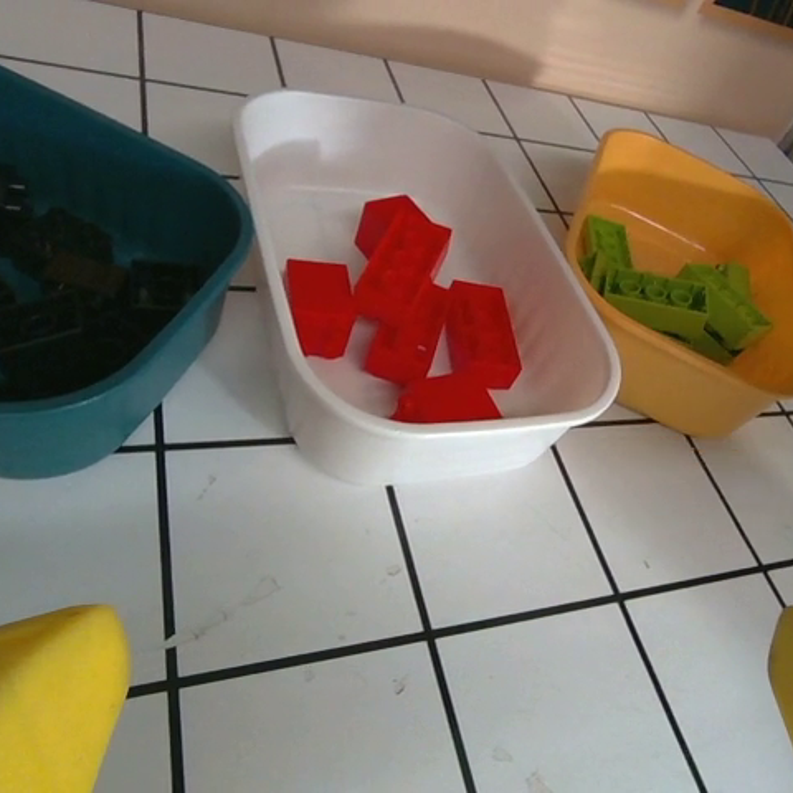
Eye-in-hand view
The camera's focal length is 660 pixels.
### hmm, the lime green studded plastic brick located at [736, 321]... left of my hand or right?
right

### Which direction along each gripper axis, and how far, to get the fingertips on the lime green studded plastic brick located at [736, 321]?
right 18.4 cm, down 6.5 cm, forward 32.1 cm

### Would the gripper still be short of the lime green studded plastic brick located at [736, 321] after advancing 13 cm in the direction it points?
yes

